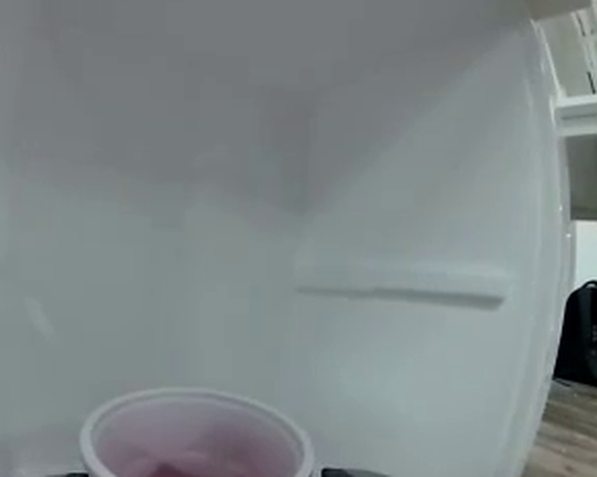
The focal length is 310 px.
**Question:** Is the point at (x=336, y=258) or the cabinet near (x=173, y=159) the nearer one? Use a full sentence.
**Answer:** Looking at the point at (x=336, y=258) and the cabinet near (x=173, y=159), what sits nearer the lens is the cabinet near (x=173, y=159).

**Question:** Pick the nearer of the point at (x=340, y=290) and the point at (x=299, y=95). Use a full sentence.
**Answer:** Checking the point at (x=340, y=290) against the point at (x=299, y=95), the one with less depth is the point at (x=340, y=290).

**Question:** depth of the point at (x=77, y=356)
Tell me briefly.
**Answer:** The depth of the point at (x=77, y=356) is 12.9 cm.

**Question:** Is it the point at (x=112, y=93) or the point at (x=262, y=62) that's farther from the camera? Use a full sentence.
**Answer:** As for the point at (x=112, y=93) and the point at (x=262, y=62), the farther away is the point at (x=262, y=62).

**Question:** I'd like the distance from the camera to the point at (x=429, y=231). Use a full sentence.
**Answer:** The point at (x=429, y=231) lies at roughly 16.8 cm from the camera.

